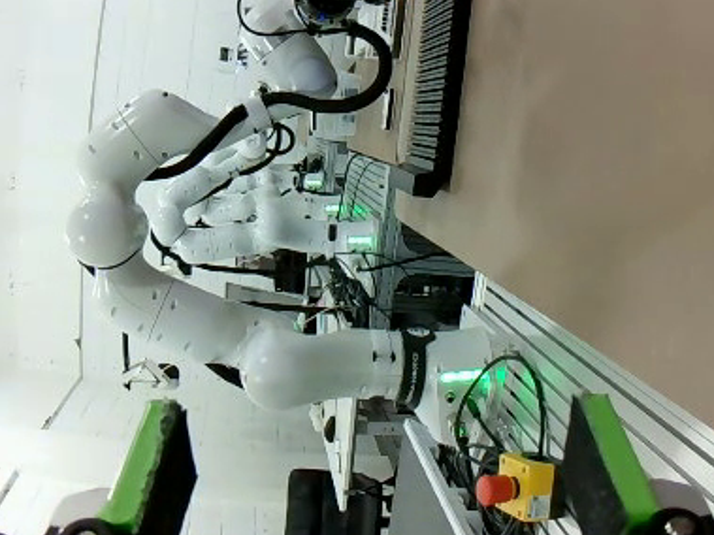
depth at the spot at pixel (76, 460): 4.378 metres
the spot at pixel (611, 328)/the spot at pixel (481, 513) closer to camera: The spot at pixel (611, 328)
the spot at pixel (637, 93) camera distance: 0.438 metres
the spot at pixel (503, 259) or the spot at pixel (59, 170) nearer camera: The spot at pixel (503, 259)
